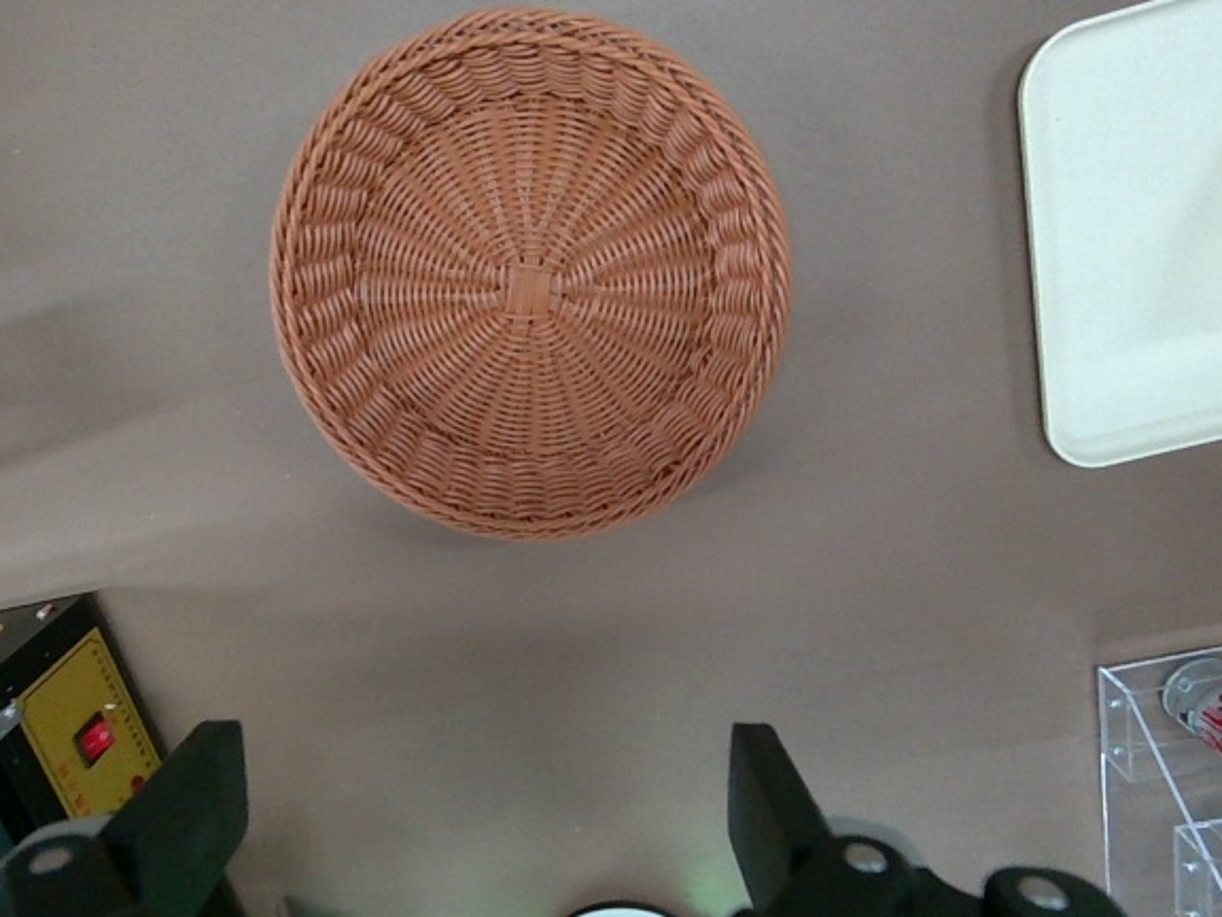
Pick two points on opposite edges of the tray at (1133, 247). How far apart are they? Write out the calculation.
Actual span ≈ 26.6 cm
Edges: (1123, 9), (1123, 461)
Span in the image = 461 - 9 = 452 px
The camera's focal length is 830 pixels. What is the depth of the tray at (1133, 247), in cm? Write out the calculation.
Depth = focal length · actual span / span in the image = 830 · 26.6 / 452 = 48.8 cm
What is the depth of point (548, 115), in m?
0.468
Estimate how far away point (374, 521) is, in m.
0.567
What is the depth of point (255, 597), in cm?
59.0
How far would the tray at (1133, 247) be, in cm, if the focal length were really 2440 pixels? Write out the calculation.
Depth = focal length · actual span / span in the image = 2440 · 26.6 / 452 = 143.6 cm
